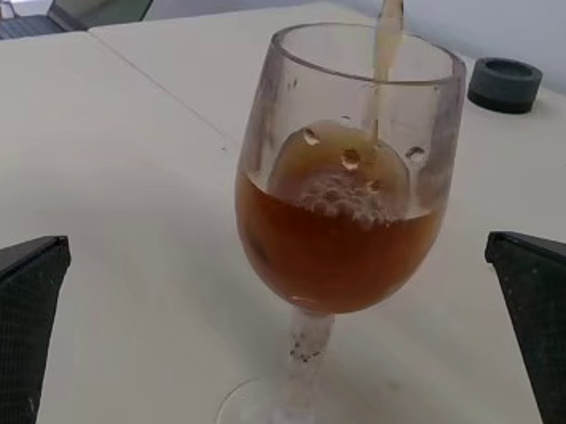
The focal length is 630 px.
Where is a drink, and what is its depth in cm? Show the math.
Position in the image: (332, 236)
Endpoints: (277, 159), (395, 289)
Size in the image = sqrt((395 - 277)^2 + (289 - 159)^2) = 176 px
Actual size: about 5.6 cm
Depth = focal length * actual size / size in the image = 630 * 5.6 / 176 = 20.0 cm
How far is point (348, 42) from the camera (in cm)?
19.7
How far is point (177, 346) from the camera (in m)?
0.313
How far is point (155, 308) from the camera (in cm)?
33.7
